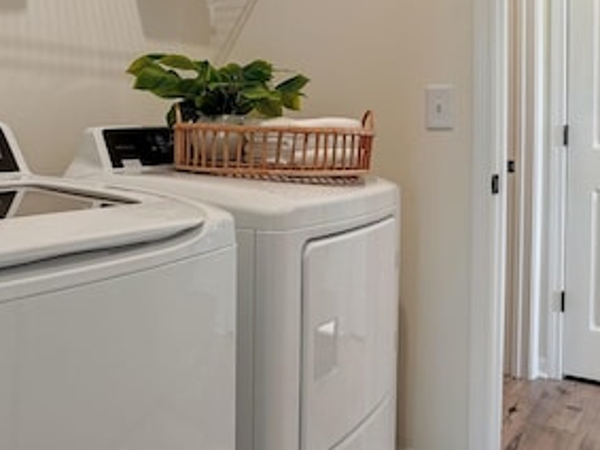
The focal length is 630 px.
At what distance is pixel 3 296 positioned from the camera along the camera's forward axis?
0.67m

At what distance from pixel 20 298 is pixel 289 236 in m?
0.57

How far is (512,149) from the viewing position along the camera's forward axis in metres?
2.67

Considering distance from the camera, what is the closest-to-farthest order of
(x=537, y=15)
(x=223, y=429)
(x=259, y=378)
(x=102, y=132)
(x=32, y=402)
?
(x=32, y=402) < (x=223, y=429) < (x=259, y=378) < (x=102, y=132) < (x=537, y=15)

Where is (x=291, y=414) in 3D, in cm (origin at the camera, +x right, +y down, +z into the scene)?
(-2, 35, 125)

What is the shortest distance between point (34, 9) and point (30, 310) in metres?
1.19

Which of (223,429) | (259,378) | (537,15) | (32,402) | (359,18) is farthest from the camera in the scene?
(537,15)

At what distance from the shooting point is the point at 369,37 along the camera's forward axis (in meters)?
1.88

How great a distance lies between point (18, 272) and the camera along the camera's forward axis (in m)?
0.69

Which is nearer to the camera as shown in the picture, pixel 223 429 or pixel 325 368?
pixel 223 429

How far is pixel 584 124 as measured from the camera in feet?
8.77

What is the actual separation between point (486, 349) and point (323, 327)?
27.0 inches

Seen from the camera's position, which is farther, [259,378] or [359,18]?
[359,18]

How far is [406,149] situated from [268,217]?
0.81m

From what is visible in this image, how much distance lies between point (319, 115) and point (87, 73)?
73 centimetres

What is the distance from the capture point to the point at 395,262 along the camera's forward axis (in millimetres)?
1614

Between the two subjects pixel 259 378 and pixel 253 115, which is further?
pixel 253 115

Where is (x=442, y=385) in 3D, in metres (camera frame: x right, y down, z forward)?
(0.40, 0.44, 1.87)

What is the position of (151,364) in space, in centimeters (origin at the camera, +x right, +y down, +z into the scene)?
(-20, 18, 86)

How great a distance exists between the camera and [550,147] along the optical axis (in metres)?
2.74

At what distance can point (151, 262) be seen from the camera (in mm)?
844

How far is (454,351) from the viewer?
1.84 metres

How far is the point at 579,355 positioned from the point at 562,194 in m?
0.68
